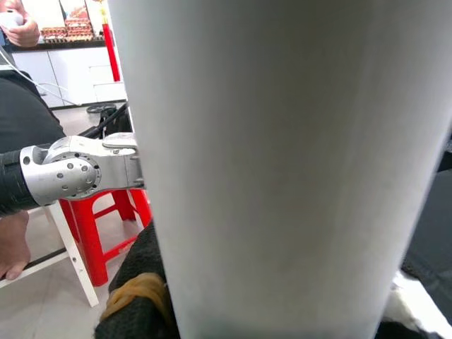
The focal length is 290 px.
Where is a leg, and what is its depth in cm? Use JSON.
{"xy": [283, 162], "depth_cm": 4.3}
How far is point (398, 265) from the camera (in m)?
0.060
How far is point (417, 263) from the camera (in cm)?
31.1
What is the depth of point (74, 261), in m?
1.045
